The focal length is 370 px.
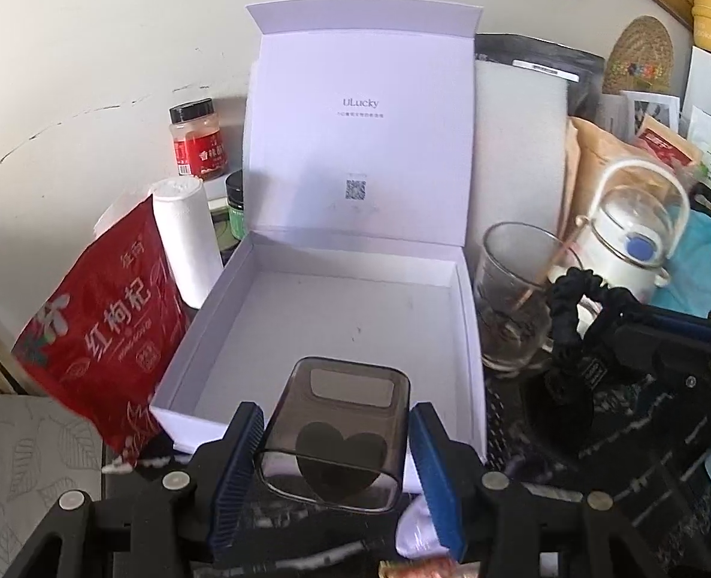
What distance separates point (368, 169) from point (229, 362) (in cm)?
22.4

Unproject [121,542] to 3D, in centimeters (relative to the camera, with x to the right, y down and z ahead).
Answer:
(-5.2, 5.6, 5.5)

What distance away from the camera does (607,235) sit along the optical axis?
26.1 cm

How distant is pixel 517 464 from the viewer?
0.804 ft

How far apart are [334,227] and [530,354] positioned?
0.227 metres

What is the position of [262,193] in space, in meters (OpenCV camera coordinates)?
(-0.096, -0.101, 0.368)

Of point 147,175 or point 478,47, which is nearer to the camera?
point 478,47

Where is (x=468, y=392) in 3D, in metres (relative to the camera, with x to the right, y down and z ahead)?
(0.084, 0.075, 0.255)

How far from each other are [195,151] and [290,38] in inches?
7.58

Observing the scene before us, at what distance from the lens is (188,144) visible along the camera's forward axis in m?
0.418

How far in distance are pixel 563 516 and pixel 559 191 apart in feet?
1.191

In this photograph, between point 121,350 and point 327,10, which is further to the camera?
point 327,10

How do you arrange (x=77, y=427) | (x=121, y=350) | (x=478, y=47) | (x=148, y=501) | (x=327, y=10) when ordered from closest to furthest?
(x=148, y=501), (x=121, y=350), (x=327, y=10), (x=478, y=47), (x=77, y=427)

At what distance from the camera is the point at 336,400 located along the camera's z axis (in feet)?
0.366

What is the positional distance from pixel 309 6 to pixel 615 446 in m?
0.497

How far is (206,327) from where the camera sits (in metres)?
0.293

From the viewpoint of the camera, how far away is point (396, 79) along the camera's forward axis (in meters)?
0.325

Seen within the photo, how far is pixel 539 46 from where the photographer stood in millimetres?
339

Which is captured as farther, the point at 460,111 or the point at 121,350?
the point at 460,111

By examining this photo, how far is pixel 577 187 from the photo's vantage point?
0.335m

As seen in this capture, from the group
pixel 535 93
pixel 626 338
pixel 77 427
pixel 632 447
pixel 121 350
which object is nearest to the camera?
pixel 626 338

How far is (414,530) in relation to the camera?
6.93 inches

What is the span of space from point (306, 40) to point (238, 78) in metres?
0.161
